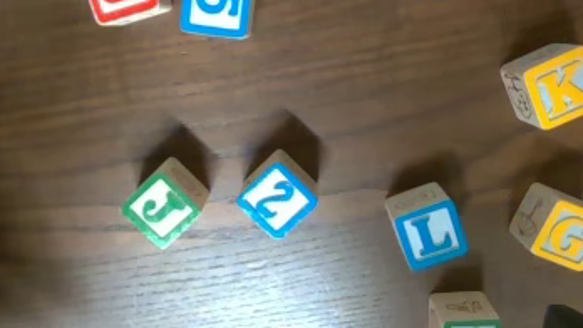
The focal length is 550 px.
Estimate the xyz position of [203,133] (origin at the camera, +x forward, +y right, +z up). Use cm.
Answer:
(28.8, -4.7, 1.6)

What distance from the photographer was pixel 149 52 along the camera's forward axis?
0.278 meters

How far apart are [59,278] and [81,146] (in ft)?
0.265

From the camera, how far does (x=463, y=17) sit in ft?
0.894

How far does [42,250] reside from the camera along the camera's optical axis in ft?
1.001

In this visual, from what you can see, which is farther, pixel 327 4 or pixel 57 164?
pixel 57 164

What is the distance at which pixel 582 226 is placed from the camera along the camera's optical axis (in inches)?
10.49

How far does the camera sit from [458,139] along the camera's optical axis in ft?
0.944

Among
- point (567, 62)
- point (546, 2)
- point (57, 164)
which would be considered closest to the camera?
point (567, 62)

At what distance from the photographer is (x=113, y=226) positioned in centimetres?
30.1

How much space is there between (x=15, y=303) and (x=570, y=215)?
306mm

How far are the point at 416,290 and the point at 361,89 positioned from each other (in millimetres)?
119

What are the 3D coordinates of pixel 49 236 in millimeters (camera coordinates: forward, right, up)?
(303, -137, -41)

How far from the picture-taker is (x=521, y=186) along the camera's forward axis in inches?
11.56

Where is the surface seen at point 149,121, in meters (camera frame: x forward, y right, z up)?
(0.286, -0.075, 0.023)

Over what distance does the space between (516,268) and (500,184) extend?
2.00 inches

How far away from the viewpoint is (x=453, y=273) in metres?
0.307

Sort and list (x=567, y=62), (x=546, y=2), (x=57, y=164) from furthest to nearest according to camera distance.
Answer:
(x=57, y=164)
(x=546, y=2)
(x=567, y=62)

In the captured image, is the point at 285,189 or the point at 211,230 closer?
the point at 285,189

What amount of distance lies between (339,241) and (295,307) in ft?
0.155

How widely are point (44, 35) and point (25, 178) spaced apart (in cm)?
7.8

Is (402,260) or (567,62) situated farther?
(402,260)

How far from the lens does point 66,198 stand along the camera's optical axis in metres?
0.297
